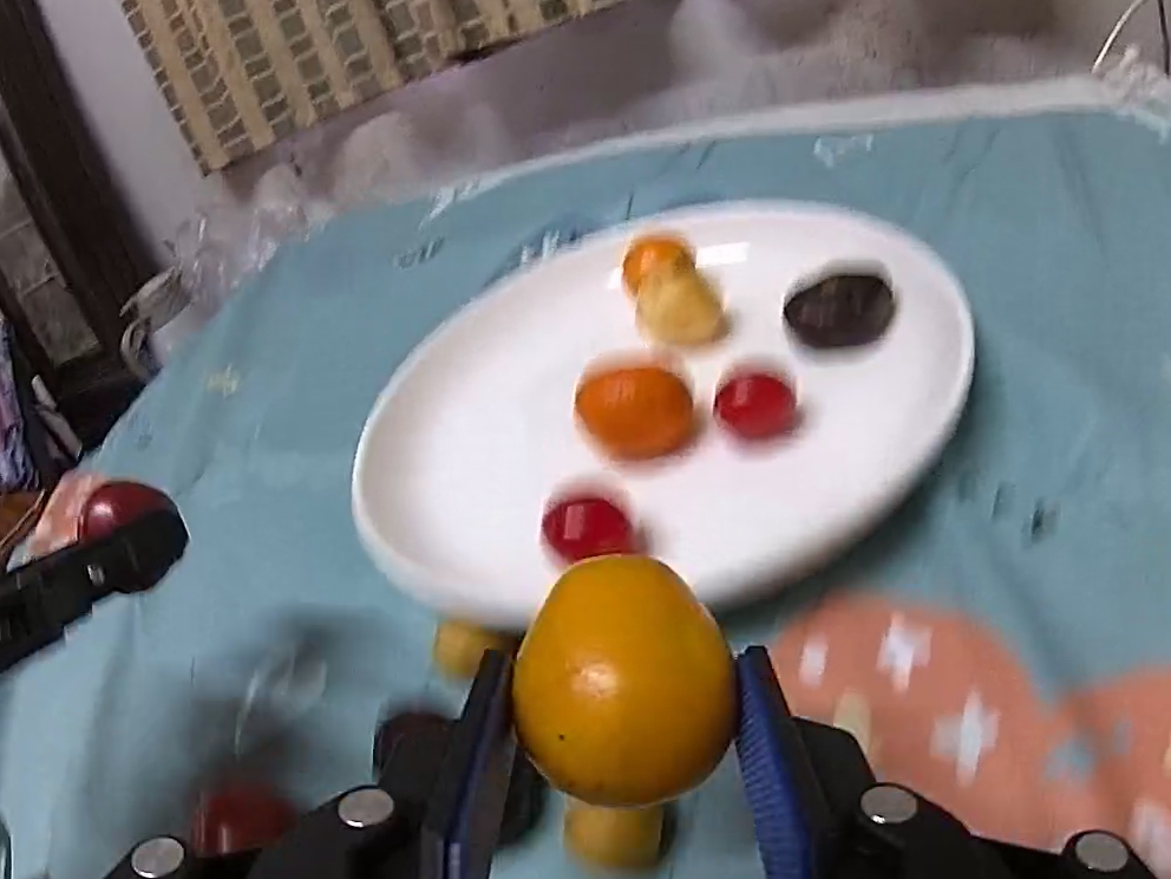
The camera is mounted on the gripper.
What distance is the orange fruit from the camera at? [inches] A rough figure will do.

4 inches.

Can the hand, opened 0.6 inches, get around the orange fruit?

No.

